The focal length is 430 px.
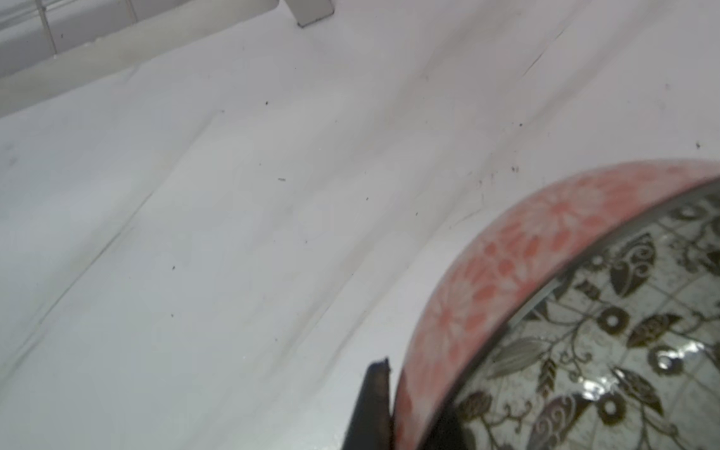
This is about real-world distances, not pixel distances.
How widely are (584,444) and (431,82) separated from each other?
0.526 feet

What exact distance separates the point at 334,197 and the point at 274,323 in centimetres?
6.8

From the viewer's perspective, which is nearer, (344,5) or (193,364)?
(344,5)

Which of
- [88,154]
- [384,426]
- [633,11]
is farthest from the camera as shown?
[88,154]

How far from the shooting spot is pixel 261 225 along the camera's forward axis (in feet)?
0.768

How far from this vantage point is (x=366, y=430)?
0.079 m

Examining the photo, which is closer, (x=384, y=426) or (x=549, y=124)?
(x=384, y=426)

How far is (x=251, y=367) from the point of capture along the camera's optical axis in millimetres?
242

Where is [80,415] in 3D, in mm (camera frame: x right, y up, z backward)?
(-142, -88, -253)

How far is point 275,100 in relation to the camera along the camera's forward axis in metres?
0.227

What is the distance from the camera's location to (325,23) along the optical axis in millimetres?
220

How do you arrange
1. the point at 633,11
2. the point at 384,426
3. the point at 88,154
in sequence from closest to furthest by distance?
the point at 384,426, the point at 633,11, the point at 88,154

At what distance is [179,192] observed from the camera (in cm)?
23.7

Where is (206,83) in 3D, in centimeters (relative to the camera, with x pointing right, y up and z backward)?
(-8.3, 7.3, -22.9)

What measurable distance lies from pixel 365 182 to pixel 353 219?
0.064 ft

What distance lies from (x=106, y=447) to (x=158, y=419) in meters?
0.030

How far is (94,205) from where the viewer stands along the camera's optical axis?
0.241 m

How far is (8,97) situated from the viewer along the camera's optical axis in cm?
19.2

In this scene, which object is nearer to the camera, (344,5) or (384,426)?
(384,426)

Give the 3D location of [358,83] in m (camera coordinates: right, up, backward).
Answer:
(-0.001, 0.072, -0.222)

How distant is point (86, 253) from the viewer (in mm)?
244

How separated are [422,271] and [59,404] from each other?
0.198 metres

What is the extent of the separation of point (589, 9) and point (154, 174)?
0.818 ft
